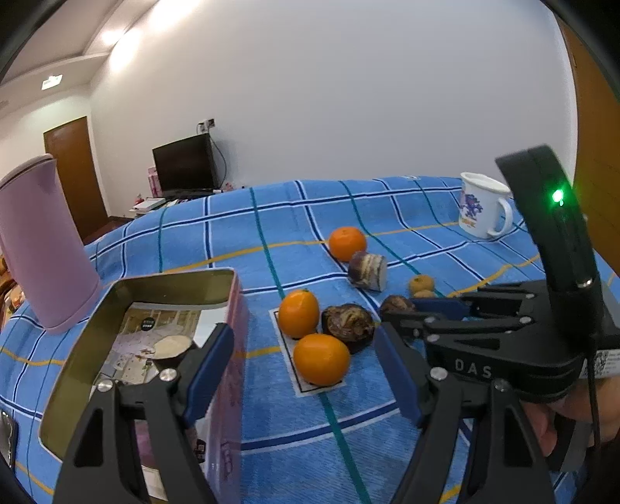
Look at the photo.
1. In this picture, how far from the camera is the pink tin box seen at [234, 382] in m? No need to be exact.
0.14m from the camera.
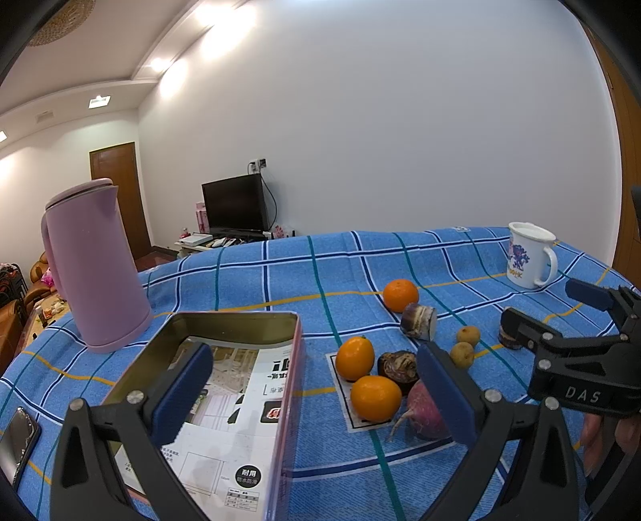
2. In this picture, how far from the camera is pixel [419, 220] in m? No need to be exact.
1.27m from the camera.
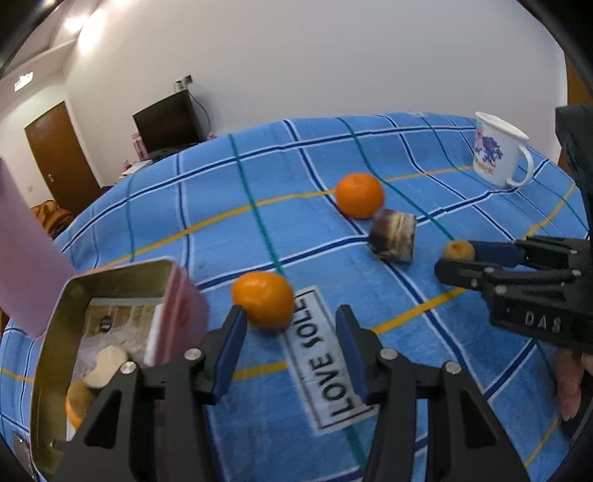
3. In this picture, how far from the camera is the small orange mandarin seen at [264, 299] in m? No need to be exact.
0.13m from the camera.
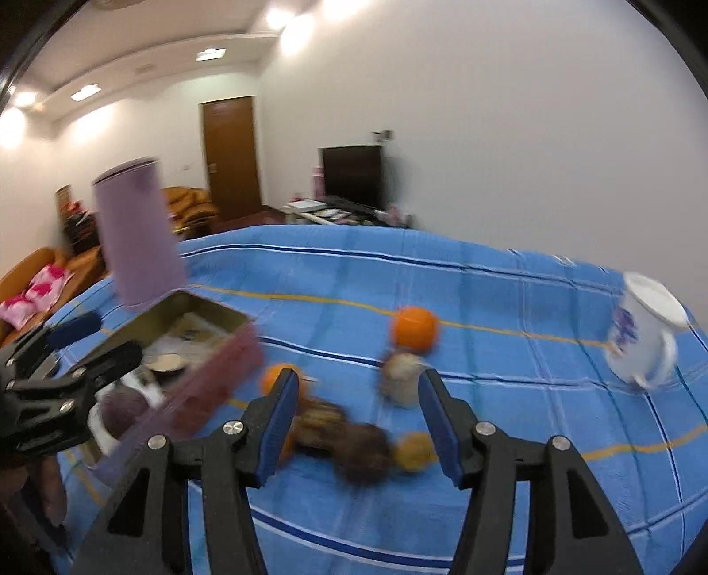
4. In this picture, how far from the camera is the blue checked cloth seen at [426, 515] in m? No need to be exact.
0.12m from the camera.
